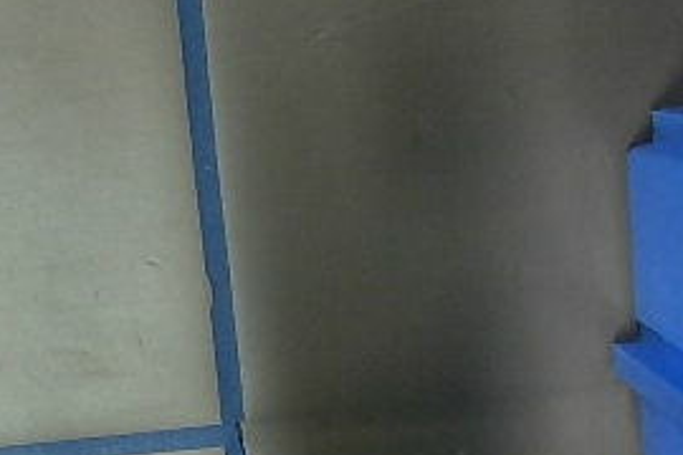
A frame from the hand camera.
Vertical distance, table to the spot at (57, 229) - 0.0 cm
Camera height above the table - 48.0 cm
